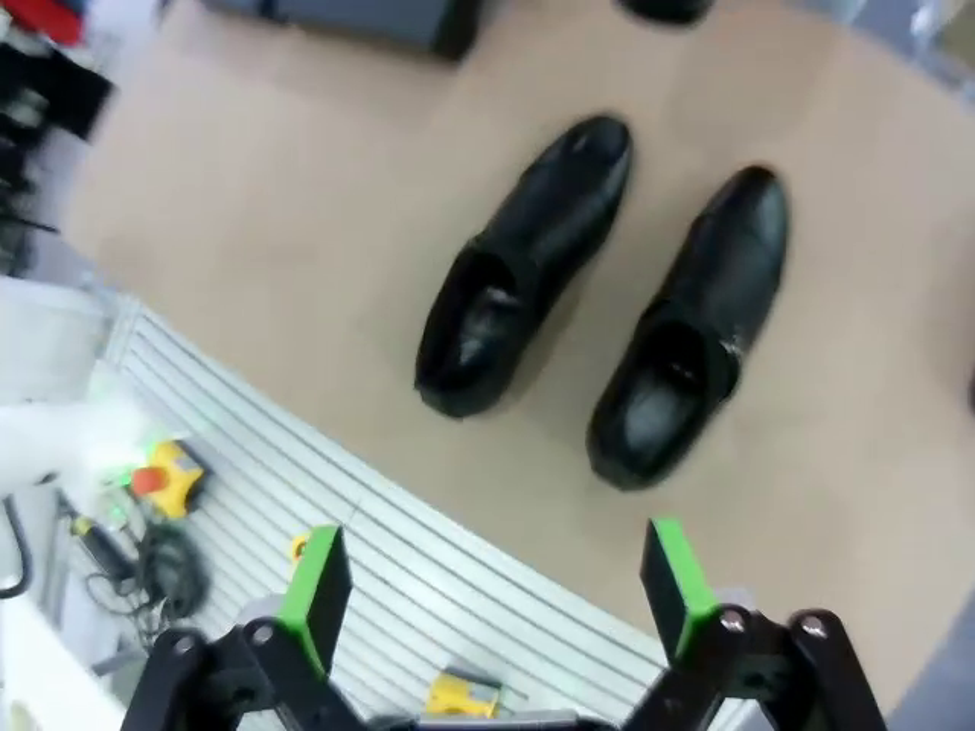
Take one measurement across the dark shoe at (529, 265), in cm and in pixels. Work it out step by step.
Physical span ≈ 7.4 cm
Edges: (480, 233), (564, 289)
Span in pixels = √((564 - 480)² + (289 - 233)²) = 101 px
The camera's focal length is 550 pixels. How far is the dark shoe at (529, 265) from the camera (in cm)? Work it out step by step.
Depth = focal length · physical span / span in pixels = 550 · 7.4 / 101 = 40.3 cm
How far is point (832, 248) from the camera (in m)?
0.393
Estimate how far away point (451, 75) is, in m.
0.481
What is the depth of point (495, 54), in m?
0.470
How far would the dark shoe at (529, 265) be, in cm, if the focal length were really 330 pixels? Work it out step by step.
Depth = focal length · physical span / span in pixels = 330 · 7.4 / 101 = 24.2 cm
